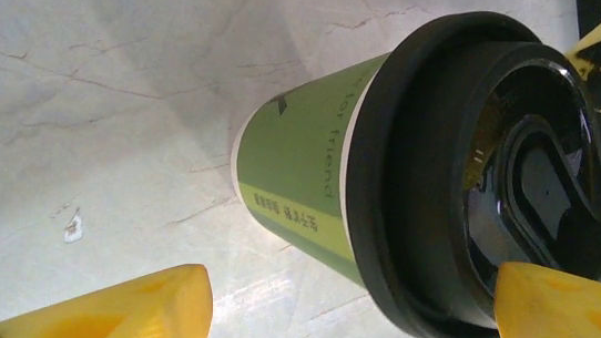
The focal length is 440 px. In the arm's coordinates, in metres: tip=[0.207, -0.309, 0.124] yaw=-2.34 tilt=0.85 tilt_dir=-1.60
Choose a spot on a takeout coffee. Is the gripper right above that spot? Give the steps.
Takeout coffee: pixel (299, 186)
Spot straight below the gripper: (352, 286)
Offset right in the image ≈ 0.007 m, after correcting for the viewing angle (in raw pixels, the point is left of the landing spot)
Offset up in the image ≈ 0.020 m
Image right, in the arm's axes = (cos(yaw), sin(yaw)) = (cos(-2.34), sin(-2.34)) = (-0.696, -0.718)
Image up, in the arm's axes = (-sin(yaw), cos(yaw)) = (0.718, -0.696)
Move = offset right × image right + offset up × image up = 0.007 × (-0.696, -0.718) + 0.020 × (0.718, -0.696) = (0.009, -0.019) m
New position = tip + move = (0.207, -0.309) + (0.009, -0.019) = (0.216, -0.328) m
Distance to move = √(0.009² + (-0.019)²) = 0.021 m
Lined up (within 0.02 m)? 0.021 ≥ 0.02, so no
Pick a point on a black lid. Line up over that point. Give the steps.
Black lid: pixel (520, 186)
Spot straight below the gripper: (352, 286)
Offset right in the image ≈ 0.040 m
Offset up in the image ≈ 0.021 m
Image right, in the arm's axes = (cos(yaw), sin(yaw)) = (cos(-2.34), sin(-2.34)) = (-0.696, -0.718)
Image up, in the arm's axes = (-sin(yaw), cos(yaw)) = (0.718, -0.696)
Move = offset right × image right + offset up × image up = 0.040 × (-0.696, -0.718) + 0.021 × (0.718, -0.696) = (-0.013, -0.043) m
New position = tip + move = (0.207, -0.309) + (-0.013, -0.043) = (0.194, -0.352) m
Distance to move = √((-0.013)² + (-0.043)²) = 0.045 m
Lined up already (within 0.02 m)? 0.045 ≥ 0.02, so no
